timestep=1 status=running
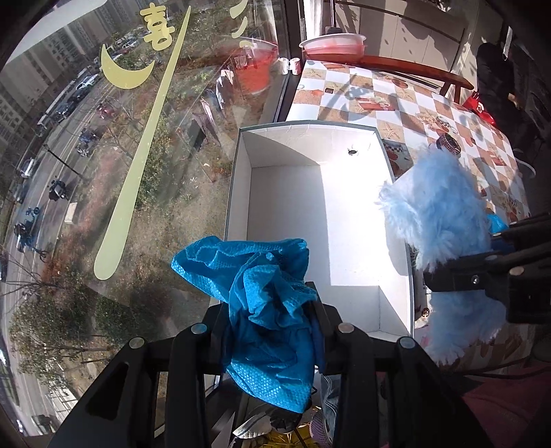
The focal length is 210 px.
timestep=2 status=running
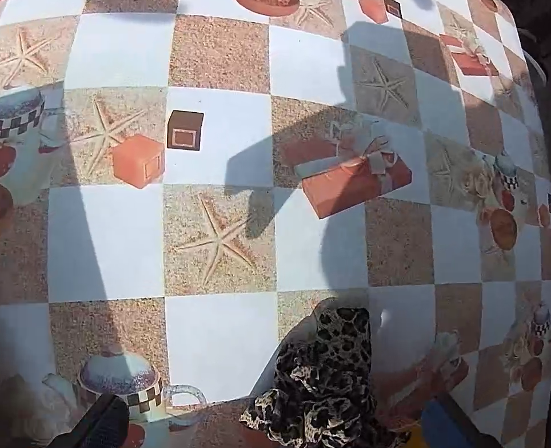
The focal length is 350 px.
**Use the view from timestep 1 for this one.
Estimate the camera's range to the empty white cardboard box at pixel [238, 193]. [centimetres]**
27.0 cm

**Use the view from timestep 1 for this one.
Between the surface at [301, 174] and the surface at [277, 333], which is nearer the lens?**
The surface at [277, 333]

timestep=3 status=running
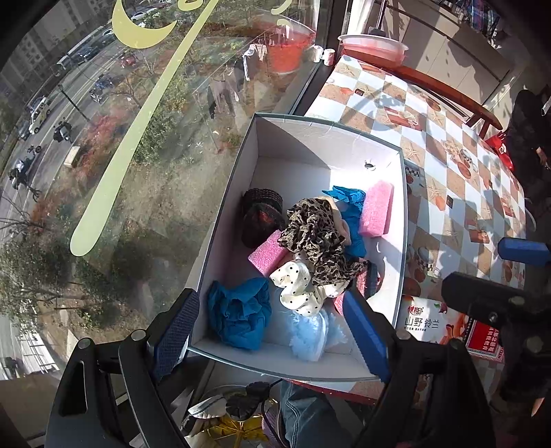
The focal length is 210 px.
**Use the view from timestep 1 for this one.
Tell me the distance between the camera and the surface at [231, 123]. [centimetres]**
112.2 cm

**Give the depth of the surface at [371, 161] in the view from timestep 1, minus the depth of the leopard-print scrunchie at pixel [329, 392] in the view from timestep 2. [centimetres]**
12.6 cm

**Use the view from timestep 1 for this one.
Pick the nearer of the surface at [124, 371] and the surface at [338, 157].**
The surface at [124, 371]

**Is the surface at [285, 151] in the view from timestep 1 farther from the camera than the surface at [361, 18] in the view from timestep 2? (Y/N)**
Y

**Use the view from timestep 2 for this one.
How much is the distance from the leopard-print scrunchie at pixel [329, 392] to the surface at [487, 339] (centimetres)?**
20.5 cm

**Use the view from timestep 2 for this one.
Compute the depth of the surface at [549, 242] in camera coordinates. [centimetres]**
34.1 cm

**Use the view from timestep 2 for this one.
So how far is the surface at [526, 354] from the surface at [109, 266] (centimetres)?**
41.1 cm

